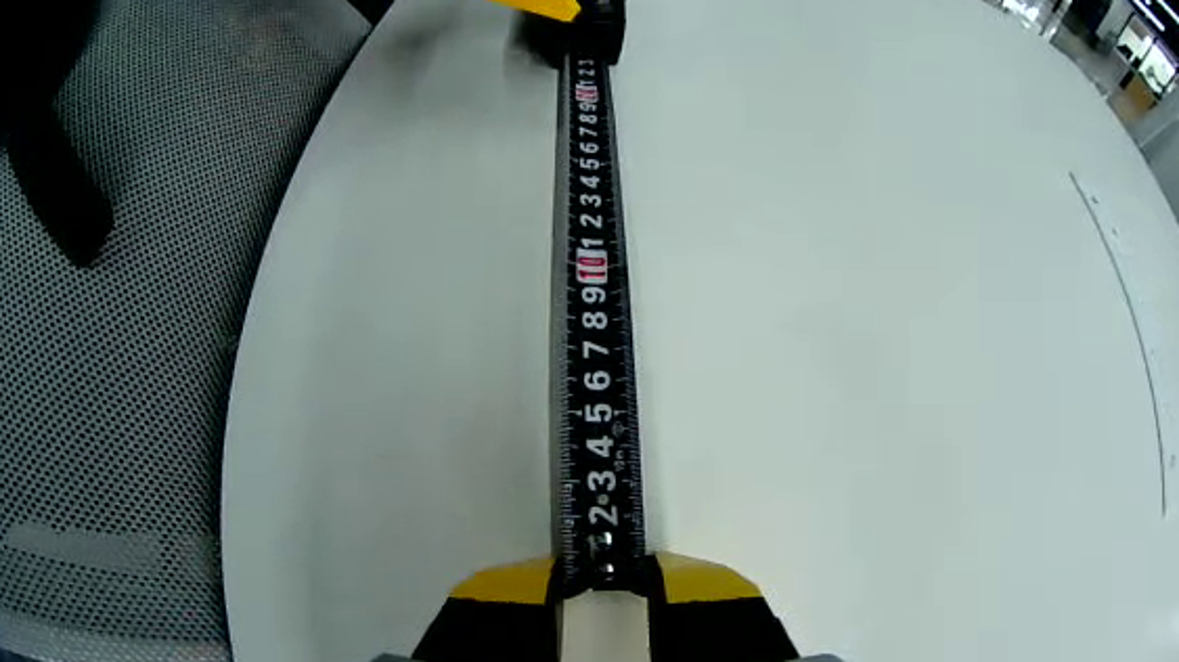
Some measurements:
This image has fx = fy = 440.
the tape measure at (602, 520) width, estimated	2.2 cm
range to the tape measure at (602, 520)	11.2 cm
